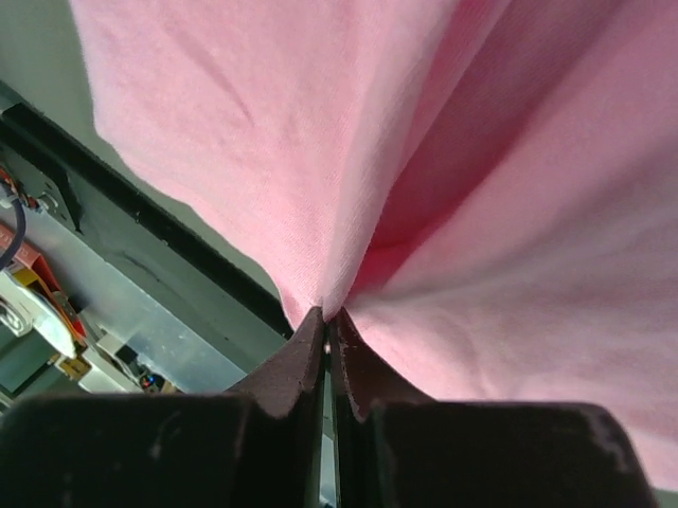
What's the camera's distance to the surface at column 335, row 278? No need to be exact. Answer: about 5 in
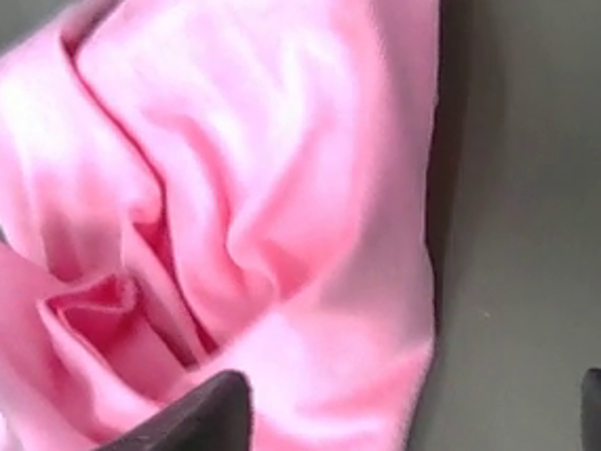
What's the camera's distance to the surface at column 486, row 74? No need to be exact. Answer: about 6 in
